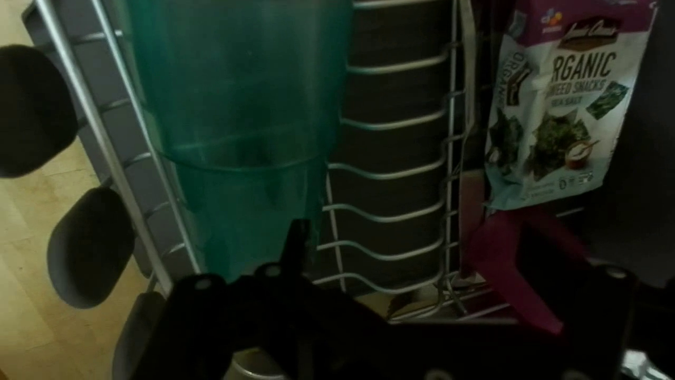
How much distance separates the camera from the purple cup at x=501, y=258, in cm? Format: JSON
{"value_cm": 29.4}
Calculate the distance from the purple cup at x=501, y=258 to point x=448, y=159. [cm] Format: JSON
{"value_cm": 8.6}
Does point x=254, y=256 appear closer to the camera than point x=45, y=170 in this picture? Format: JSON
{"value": true}
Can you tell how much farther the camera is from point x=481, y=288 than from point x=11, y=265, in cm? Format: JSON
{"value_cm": 6.7}
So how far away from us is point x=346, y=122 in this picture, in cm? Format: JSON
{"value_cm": 25.0}
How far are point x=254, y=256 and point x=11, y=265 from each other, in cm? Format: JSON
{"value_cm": 19.8}
